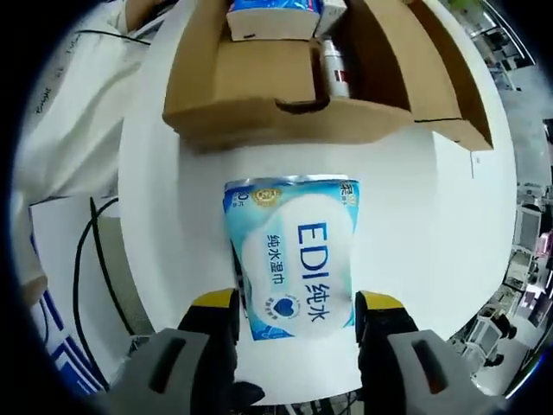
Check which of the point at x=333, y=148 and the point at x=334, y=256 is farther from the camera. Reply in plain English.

The point at x=333, y=148 is more distant.

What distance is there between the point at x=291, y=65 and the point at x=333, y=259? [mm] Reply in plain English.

roughly 201 millimetres

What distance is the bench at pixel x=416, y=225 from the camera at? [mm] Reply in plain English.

The camera is 204 millimetres from the bench at pixel x=416, y=225.

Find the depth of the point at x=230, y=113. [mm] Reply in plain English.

The depth is 87 millimetres.

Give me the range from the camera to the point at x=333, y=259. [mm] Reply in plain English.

Approximately 113 millimetres.

